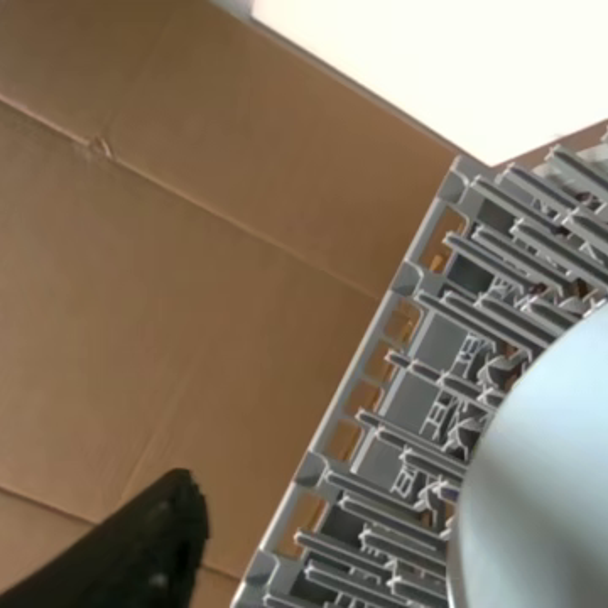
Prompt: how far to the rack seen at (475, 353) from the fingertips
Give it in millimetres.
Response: 399

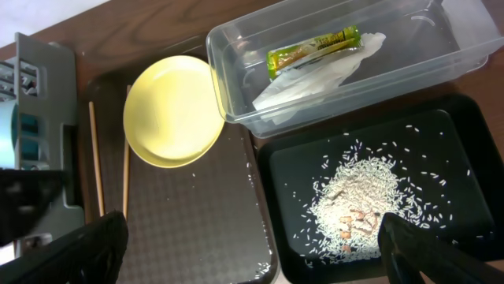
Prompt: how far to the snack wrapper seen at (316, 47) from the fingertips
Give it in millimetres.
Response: 330

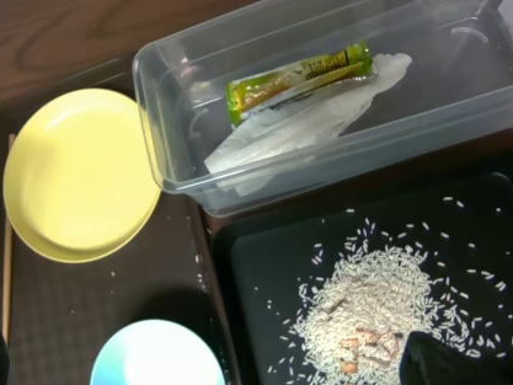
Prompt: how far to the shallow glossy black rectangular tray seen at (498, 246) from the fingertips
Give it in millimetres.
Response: 339

